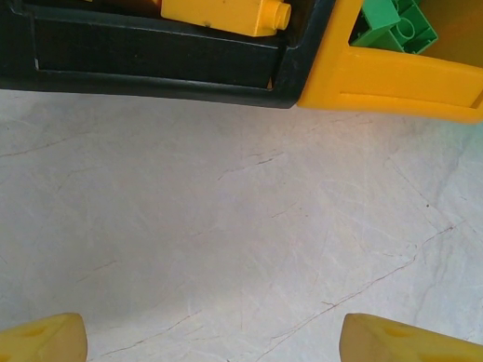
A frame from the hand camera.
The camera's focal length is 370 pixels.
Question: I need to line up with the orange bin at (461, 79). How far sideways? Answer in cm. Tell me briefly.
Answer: Just about 12.3cm right.

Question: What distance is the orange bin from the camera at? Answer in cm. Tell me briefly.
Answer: 17.9cm or so.

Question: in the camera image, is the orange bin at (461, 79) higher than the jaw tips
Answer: Yes.

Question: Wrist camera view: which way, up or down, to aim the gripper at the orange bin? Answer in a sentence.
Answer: I'd say up.

